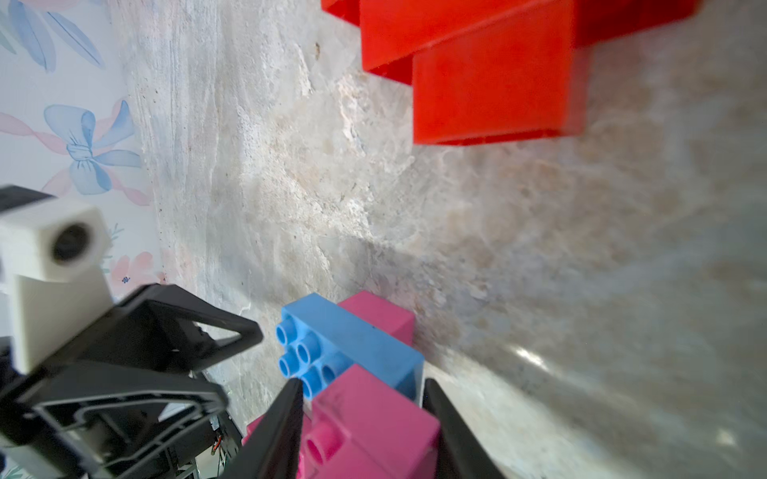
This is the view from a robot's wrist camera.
Based on the image, should the gripper go right or left to steer clear of the red stepped lego assembly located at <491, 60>?
Answer: Left
Is the tool center point of the end effector to the right of the blue brick located at <328, 340>? (Y/N)
Answer: Y
which direction in depth does the small pink brick located at <371, 308> travel to get to the red stepped lego assembly: farther from the camera or closer to it?
Answer: Closer
